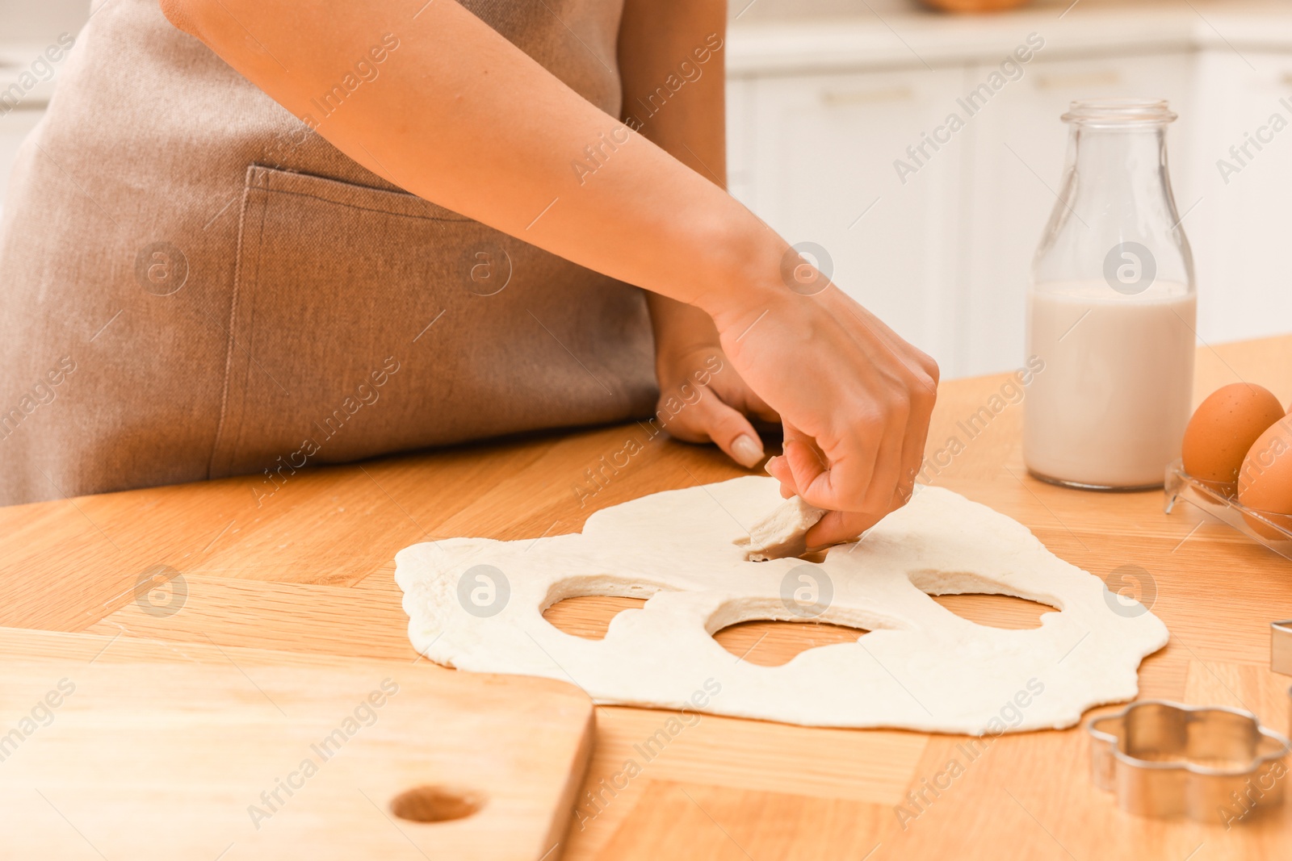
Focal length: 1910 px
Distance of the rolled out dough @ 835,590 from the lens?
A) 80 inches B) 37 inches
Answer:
B) 37 inches
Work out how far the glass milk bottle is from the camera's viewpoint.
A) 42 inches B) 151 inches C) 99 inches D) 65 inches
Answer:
A) 42 inches
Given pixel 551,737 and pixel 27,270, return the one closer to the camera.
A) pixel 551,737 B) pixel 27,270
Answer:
A) pixel 551,737
